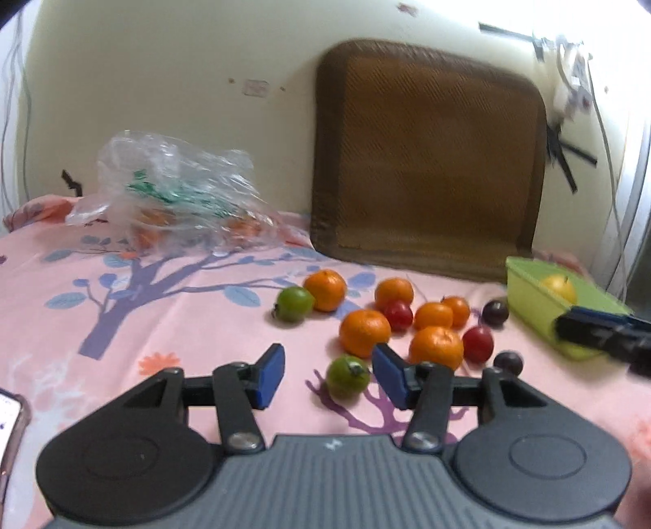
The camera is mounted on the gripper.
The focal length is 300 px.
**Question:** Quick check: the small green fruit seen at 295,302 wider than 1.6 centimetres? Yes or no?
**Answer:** Yes.

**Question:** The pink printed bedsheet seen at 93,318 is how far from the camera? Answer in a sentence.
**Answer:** The pink printed bedsheet seen at 93,318 has a depth from the camera of 18.9 centimetres.

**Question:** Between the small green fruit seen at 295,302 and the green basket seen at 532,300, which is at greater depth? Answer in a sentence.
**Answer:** Given the small green fruit seen at 295,302 and the green basket seen at 532,300, the farther one from the lens is the green basket.

